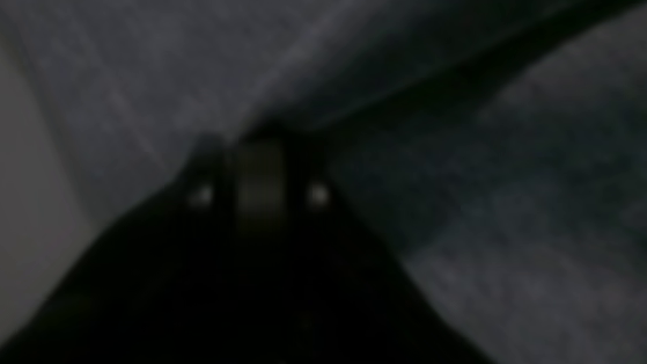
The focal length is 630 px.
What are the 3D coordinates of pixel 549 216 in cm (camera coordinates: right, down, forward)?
(4.5, 0.7, 13.3)

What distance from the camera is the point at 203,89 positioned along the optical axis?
0.17 metres

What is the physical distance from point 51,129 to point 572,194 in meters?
0.15

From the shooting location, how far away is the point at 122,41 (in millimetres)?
184

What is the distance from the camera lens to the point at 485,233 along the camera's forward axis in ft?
0.45

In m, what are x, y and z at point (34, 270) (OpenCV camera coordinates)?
(-0.092, 0.028, 0.189)

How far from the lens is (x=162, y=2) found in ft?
0.60

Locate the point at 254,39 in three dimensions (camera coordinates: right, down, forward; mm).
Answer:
(-19, -38, 171)

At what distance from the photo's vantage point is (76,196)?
18.4 centimetres

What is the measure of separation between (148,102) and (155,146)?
0.045 ft

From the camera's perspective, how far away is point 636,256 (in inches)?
5.03

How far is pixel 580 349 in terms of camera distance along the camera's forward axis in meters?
0.13

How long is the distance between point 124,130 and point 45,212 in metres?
0.04

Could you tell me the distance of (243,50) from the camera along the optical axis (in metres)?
0.17

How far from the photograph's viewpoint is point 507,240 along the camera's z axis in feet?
0.44

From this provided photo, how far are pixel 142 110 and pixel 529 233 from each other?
10.9 centimetres
